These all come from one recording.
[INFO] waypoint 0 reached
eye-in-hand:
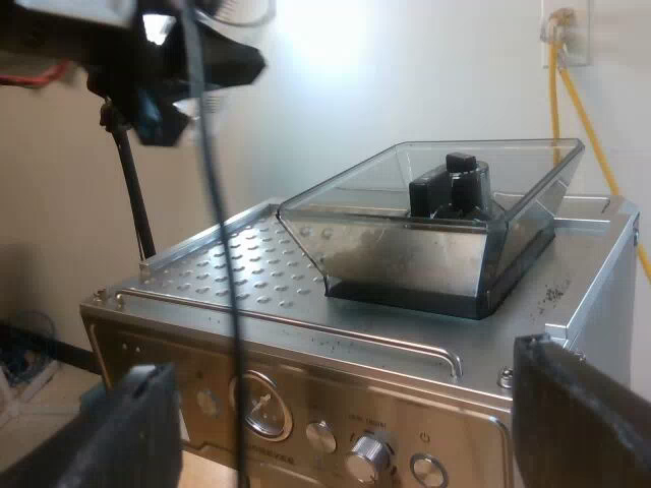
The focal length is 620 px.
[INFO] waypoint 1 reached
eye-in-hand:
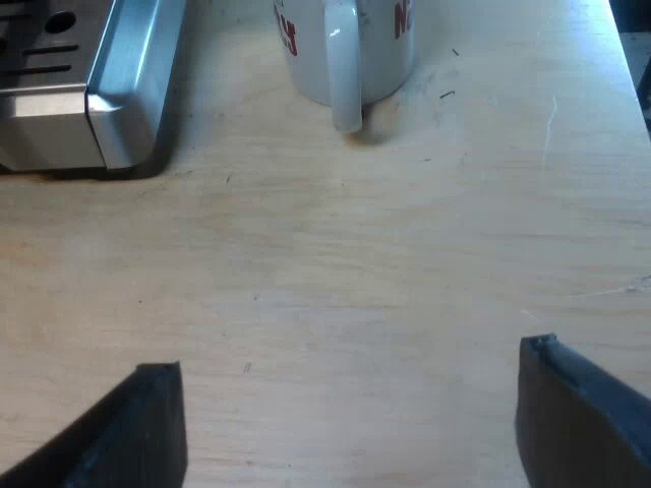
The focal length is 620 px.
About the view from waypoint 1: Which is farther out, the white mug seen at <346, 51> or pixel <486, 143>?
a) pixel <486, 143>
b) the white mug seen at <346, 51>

a

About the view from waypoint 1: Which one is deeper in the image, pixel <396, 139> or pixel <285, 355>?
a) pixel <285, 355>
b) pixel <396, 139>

b

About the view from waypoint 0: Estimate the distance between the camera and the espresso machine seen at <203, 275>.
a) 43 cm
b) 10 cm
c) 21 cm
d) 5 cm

a

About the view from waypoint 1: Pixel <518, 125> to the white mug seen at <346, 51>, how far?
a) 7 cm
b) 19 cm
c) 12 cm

c

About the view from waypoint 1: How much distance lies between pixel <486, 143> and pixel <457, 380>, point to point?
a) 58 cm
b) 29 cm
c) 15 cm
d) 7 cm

c

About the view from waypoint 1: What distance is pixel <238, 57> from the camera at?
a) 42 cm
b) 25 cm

a

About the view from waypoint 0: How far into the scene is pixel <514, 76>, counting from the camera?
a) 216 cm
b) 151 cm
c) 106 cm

c

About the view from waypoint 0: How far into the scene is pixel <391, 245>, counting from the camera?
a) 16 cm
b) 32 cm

b

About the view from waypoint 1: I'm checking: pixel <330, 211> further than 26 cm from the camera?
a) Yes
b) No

a

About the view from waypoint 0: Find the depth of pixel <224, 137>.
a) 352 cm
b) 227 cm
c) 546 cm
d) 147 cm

d

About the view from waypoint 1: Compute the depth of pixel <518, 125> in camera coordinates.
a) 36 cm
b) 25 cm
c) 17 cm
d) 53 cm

a

